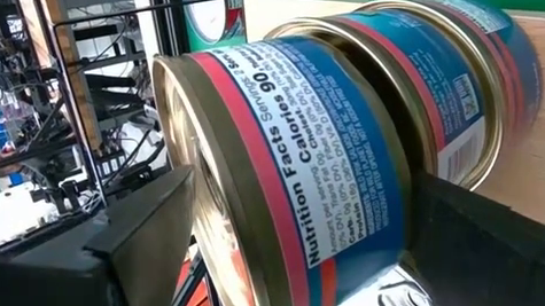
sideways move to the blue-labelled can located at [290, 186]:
0.2 inches left
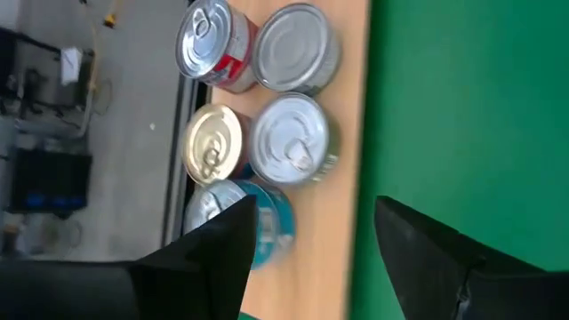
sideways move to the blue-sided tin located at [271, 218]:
0.9 inches left
